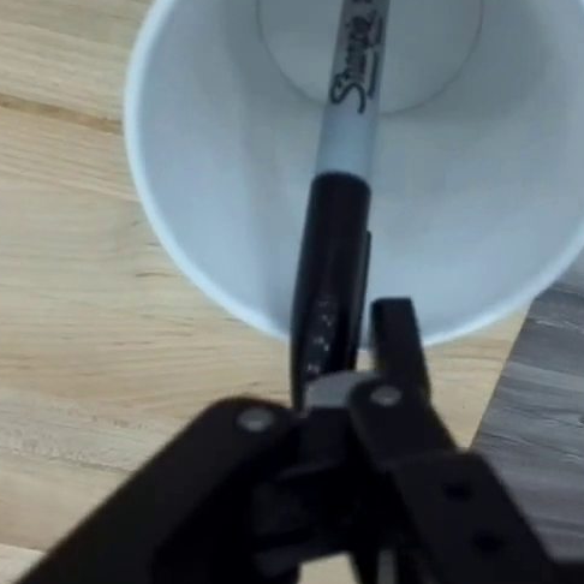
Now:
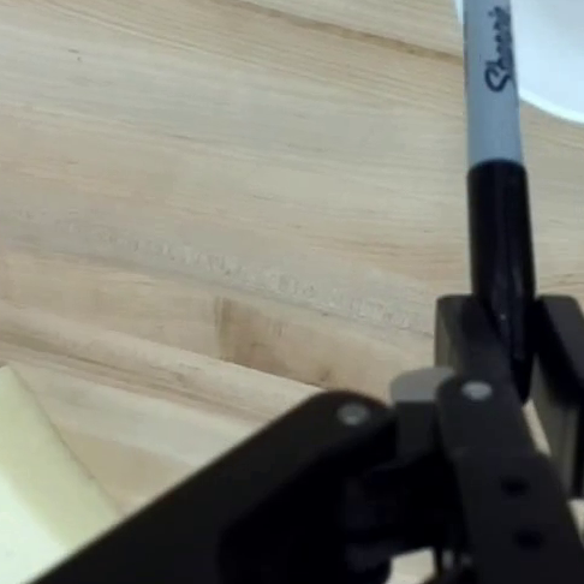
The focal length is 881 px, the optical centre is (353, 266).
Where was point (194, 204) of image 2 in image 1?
out of view
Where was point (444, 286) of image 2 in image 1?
[99, 404]
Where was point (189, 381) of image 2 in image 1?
out of view
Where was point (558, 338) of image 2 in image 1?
on the gripper
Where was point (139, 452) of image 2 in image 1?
out of view
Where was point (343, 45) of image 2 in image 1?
out of view
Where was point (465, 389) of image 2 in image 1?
on the gripper
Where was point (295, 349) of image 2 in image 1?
out of view
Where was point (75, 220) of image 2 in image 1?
out of view
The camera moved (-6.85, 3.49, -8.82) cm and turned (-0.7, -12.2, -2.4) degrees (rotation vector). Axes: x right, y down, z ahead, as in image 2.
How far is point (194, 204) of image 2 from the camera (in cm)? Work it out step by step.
Same point in image 1: out of view, so can't triangulate
Depth: about 43.1 cm
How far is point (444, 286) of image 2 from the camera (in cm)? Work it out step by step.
Same point in image 1: (99, 404)
Lens distortion: small
Corrected for the turn = (99, 404) rotated by (0.7, 12.2, 2.4) degrees = (288, 382)
Disparity in x = 288 - 444 = -156 px
Pixels from centre = 288 - 353 = -65 px
Depth = (focal length * move right - pixels from centre * move ahead) / disparity = (881 * (-6.85) - (-65) * (-8.82)) / (-156) = (-6034.85 - 573.3) / (-156) = -6608.15 / (-156) = 42.4 cm
